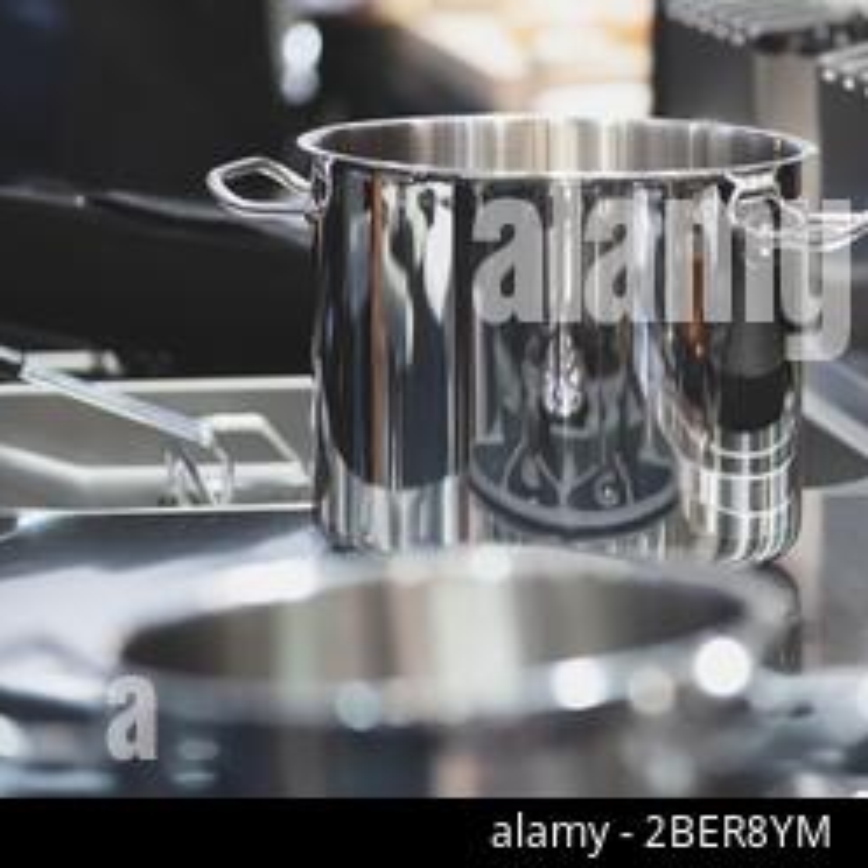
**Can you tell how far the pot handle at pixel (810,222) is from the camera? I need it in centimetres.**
227 cm.

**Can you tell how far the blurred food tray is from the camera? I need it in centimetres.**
272 cm.

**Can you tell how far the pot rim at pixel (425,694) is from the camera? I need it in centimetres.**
186 cm.

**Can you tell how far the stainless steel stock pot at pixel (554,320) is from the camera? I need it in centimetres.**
219 cm.

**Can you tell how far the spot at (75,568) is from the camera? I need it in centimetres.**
237 cm.

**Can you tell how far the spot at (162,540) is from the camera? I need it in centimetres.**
243 cm.

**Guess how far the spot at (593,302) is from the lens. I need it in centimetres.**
218 cm.

